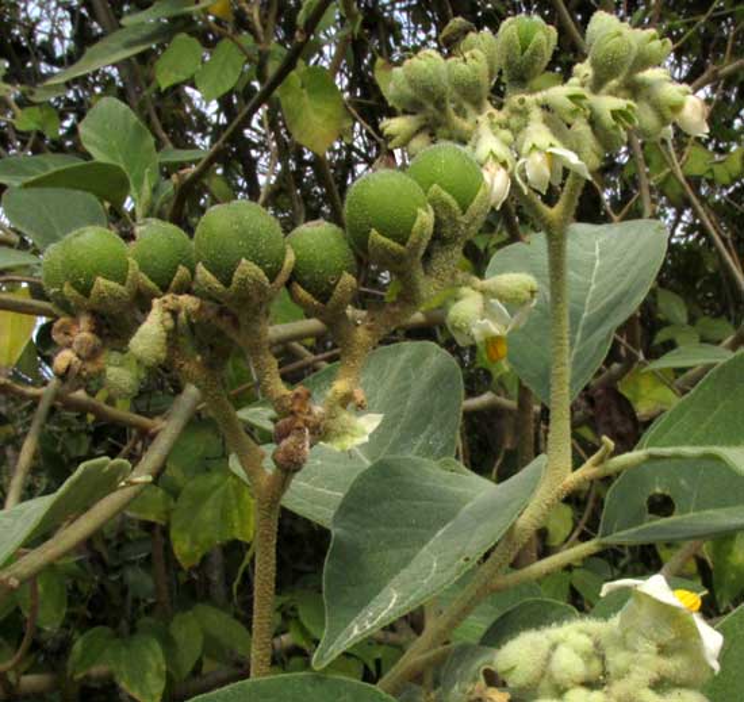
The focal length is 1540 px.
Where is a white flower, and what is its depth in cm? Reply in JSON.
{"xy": [678, 603], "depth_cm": 19.2}
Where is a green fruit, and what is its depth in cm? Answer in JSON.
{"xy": [238, 240], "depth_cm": 20.2}
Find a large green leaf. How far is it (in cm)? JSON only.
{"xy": [409, 540], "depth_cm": 21.8}
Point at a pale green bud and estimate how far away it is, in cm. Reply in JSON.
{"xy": [525, 48], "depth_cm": 26.1}
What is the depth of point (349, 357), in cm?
21.1
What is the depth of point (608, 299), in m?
0.279
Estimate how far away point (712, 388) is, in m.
0.236
